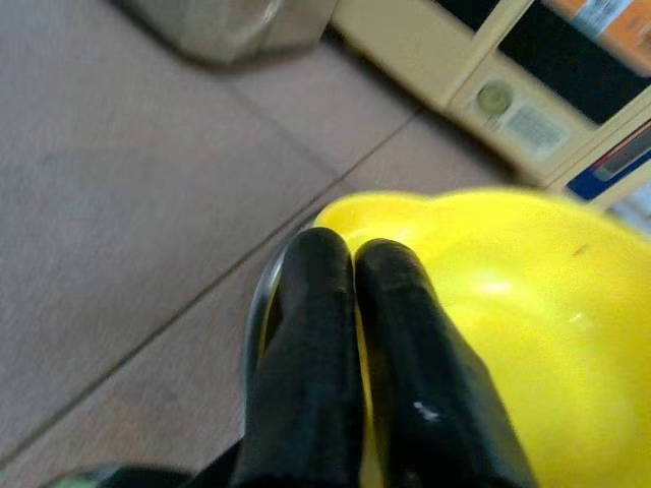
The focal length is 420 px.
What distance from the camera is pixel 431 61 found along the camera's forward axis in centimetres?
24.1

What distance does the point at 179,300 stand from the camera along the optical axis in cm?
13.8

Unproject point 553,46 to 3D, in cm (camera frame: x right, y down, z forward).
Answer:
(11.6, -10.1, 20.9)

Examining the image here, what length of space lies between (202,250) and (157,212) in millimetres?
22

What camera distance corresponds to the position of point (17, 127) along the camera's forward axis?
0.148 m

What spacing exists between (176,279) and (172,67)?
0.393 ft

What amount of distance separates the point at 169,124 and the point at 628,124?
0.759 feet

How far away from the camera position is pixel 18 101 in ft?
0.507

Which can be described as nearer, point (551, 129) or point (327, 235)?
point (327, 235)

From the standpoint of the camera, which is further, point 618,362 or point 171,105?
point 171,105

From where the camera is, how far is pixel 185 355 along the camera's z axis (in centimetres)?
12.8

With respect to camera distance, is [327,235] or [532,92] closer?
[327,235]

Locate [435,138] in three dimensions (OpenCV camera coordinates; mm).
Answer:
(72, -70, 273)

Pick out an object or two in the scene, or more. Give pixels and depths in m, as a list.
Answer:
- yellow bowl (508, 314): 0.174 m

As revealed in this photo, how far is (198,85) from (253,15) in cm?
4.3

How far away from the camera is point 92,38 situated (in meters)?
0.190

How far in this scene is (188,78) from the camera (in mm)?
204

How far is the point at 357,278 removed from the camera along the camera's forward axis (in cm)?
9.6
